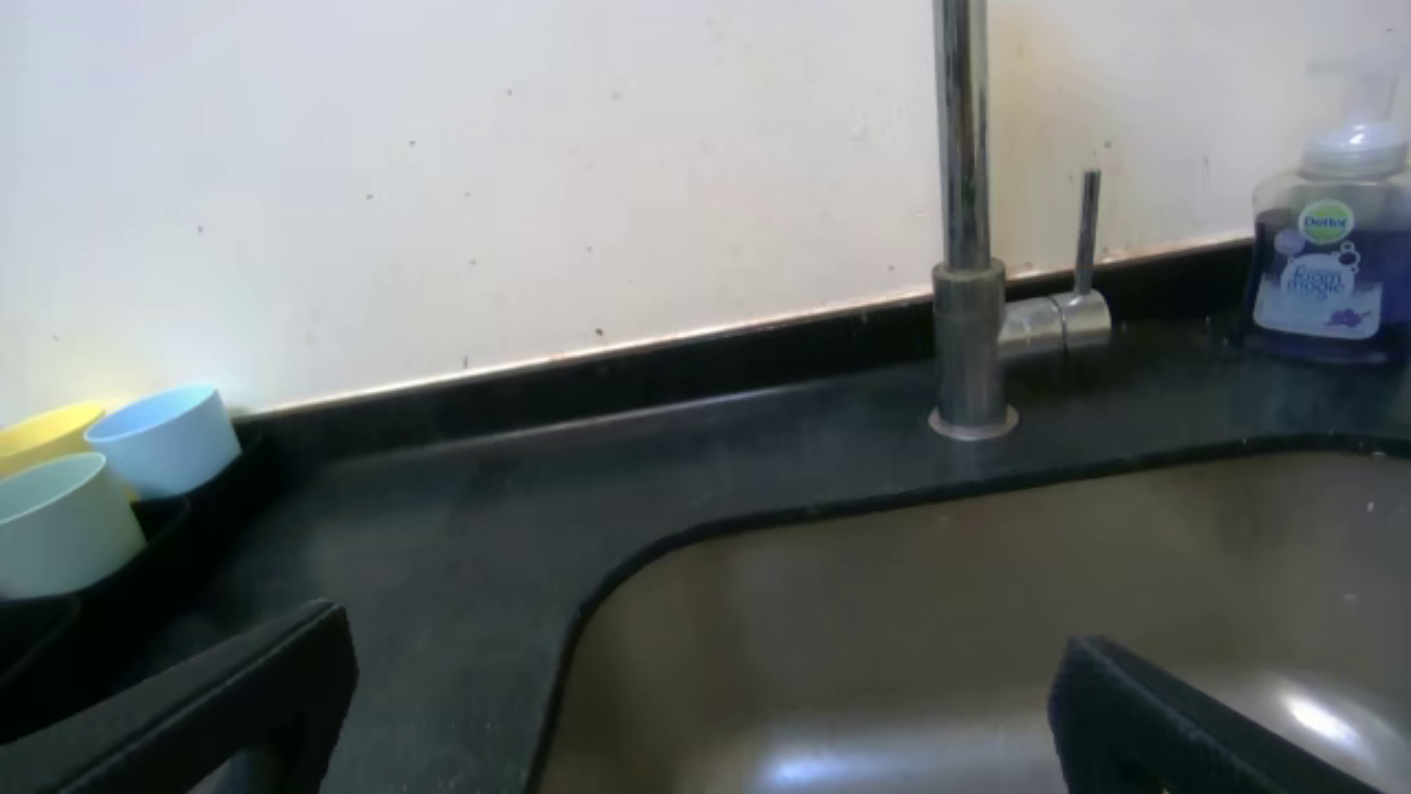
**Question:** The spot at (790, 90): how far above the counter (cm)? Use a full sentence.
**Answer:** Measured up from the counter, the spot at (790, 90) is at 19 cm.

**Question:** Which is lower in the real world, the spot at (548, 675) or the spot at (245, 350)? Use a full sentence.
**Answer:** The one that's lower is the spot at (548, 675).

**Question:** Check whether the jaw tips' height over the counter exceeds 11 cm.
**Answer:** Yes.

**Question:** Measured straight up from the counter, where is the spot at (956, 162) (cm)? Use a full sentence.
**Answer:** Relative to the counter, the height of the spot at (956, 162) is 15 cm.

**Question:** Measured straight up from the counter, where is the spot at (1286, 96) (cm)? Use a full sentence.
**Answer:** Measured up from the counter, the spot at (1286, 96) is at 13 cm.

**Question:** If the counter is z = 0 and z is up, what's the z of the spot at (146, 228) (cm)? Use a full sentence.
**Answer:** Measured up from the counter, the spot at (146, 228) is at 19 cm.

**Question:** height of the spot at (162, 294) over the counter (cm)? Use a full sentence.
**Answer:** Relative to the counter, the height of the spot at (162, 294) is 14 cm.

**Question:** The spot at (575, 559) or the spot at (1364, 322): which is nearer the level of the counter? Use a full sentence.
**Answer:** Of the spot at (575, 559) and the spot at (1364, 322), the spot at (575, 559) is lower.

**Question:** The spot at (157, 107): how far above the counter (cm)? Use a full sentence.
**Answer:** Relative to the counter, the height of the spot at (157, 107) is 26 cm.

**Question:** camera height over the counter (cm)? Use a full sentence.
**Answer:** The lens's height over the counter is 23 cm.

